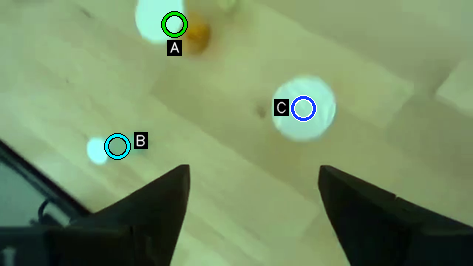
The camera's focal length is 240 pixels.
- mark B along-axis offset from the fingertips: 12.5 cm
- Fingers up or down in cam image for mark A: up
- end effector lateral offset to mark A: left: 5.9 cm
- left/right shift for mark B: left: 13.0 cm
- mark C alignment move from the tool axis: right: 3.8 cm; up: 1.2 cm
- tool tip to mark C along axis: 6.9 cm
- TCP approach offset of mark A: 11.2 cm
